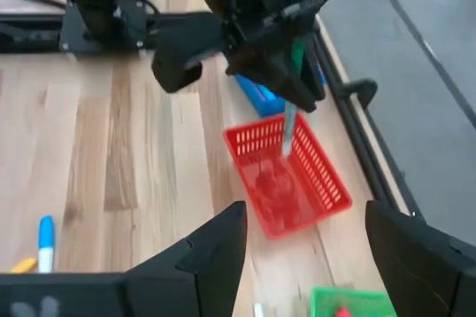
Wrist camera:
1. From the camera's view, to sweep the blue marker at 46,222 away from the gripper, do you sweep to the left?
yes
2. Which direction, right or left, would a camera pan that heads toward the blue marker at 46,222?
left
